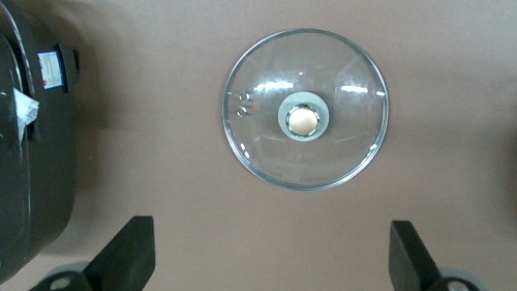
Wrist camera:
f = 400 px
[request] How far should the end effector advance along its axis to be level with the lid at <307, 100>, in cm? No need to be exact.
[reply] about 38cm
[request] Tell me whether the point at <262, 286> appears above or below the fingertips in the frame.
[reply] below
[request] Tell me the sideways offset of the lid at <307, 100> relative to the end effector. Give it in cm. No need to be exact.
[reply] right 2cm
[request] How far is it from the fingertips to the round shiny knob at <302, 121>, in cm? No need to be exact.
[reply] about 36cm
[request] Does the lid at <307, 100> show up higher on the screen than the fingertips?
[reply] yes
